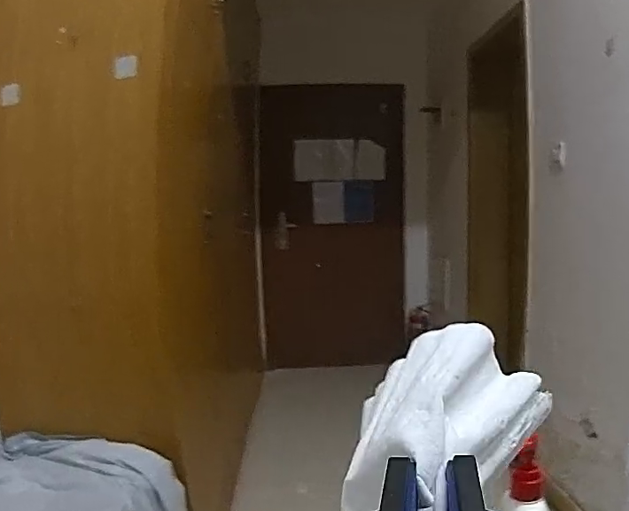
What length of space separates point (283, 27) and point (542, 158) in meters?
2.547

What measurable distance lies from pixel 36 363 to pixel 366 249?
2833 millimetres

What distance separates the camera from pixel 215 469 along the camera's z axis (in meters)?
1.833

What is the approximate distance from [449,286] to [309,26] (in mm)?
2168

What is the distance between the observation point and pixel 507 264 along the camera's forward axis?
274.3 centimetres

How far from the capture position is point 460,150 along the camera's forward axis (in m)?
3.020

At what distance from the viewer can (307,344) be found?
397.7 centimetres

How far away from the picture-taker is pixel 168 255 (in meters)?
1.476

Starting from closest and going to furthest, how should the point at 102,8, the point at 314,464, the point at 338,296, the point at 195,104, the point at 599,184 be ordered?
1. the point at 102,8
2. the point at 599,184
3. the point at 195,104
4. the point at 314,464
5. the point at 338,296

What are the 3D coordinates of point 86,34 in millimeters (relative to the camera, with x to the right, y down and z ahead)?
(-642, -609, 1315)

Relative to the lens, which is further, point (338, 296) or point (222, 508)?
point (338, 296)

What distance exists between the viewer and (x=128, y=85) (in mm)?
1329

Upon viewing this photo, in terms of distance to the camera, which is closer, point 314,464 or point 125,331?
point 125,331

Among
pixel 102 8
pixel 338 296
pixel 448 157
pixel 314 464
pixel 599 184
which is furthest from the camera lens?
pixel 338 296

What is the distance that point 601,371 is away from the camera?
1.498 metres

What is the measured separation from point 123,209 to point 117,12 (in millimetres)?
537

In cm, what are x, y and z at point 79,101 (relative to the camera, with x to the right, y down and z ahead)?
(-64.0, -42.0, 132.9)

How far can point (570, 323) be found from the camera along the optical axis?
1727 millimetres

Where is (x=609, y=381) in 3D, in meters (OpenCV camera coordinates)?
(0.885, 0.370, 1.446)

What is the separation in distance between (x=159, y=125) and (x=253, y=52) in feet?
7.862

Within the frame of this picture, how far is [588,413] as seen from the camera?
5.161 ft

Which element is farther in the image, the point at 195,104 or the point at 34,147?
the point at 195,104

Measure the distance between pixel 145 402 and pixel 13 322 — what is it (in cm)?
45.2
